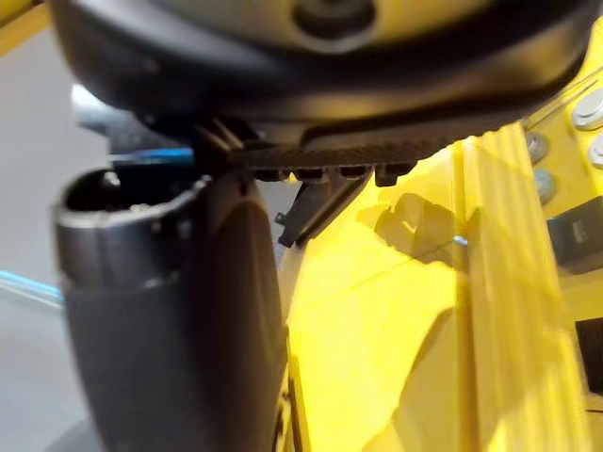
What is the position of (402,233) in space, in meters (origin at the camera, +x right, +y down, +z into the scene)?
(0.051, 0.000, 0.154)

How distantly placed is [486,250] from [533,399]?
46 millimetres

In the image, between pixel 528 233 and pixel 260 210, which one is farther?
pixel 528 233

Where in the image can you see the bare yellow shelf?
(377, 330)

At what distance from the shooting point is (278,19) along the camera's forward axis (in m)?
0.041

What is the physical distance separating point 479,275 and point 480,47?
0.077m

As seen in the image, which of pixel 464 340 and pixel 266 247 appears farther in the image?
pixel 464 340

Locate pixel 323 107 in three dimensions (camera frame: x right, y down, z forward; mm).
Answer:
(3, -22, 51)

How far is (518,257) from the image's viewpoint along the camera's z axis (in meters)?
0.100

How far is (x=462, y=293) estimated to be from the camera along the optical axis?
0.104m

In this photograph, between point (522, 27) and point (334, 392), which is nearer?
point (522, 27)

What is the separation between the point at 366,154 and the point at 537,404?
8.3 cm

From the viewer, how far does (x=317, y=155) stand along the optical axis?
0.216ft

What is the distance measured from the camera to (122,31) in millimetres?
41

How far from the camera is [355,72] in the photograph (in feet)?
0.149

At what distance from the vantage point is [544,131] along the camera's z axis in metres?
0.748

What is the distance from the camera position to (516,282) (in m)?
0.095
